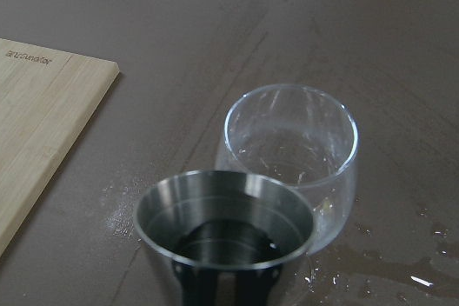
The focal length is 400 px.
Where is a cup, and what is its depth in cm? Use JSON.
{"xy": [226, 236], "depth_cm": 18.3}
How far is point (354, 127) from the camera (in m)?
0.190
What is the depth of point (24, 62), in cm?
51.9
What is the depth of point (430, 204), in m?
0.361
